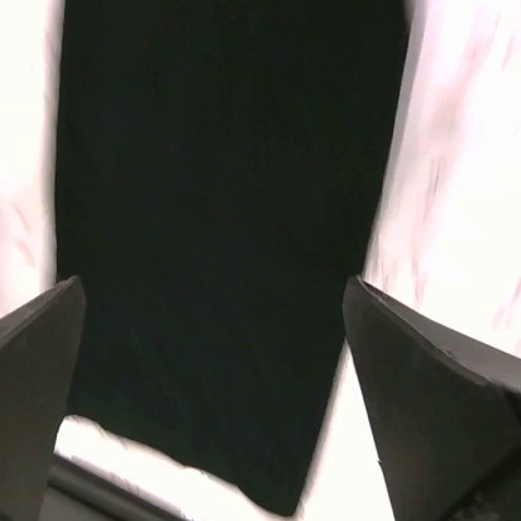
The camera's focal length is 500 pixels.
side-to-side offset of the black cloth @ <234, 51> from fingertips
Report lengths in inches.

Something like 0.4 in to the right.

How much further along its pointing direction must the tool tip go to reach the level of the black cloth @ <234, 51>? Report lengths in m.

0.159 m from the fingertips.

